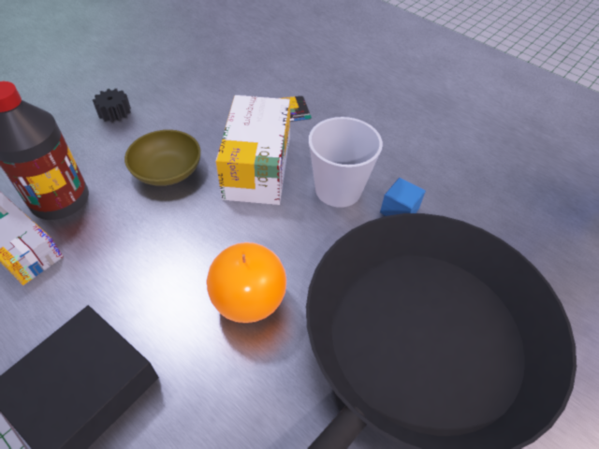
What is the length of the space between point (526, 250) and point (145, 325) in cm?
42.0

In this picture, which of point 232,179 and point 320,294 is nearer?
point 320,294

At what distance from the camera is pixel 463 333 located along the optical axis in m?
0.453

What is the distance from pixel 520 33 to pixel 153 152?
2.237 meters

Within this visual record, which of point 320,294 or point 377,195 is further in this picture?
point 377,195

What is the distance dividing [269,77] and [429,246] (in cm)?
37.7

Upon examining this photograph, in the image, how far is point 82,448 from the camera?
0.376 m

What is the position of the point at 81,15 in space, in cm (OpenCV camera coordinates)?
(-38.1, -36.6, 80.8)

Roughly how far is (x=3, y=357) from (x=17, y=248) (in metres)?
0.105

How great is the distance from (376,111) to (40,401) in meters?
0.533

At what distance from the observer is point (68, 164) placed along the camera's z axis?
1.644ft

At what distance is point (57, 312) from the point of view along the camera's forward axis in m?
0.457

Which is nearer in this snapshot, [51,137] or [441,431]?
[441,431]

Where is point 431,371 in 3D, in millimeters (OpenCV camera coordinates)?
(123, 137, 428)

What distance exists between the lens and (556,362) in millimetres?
408

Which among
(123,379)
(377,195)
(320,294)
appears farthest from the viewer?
(377,195)

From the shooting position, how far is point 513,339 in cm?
45.1

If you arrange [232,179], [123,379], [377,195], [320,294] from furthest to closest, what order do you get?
1. [377,195]
2. [232,179]
3. [320,294]
4. [123,379]

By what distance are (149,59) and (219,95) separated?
0.150m

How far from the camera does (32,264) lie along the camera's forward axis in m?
0.469

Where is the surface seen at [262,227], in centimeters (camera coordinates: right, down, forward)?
(-4.3, 0.4, 53.1)

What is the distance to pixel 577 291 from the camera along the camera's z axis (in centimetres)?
49.2

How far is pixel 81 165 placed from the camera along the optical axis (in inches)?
22.99
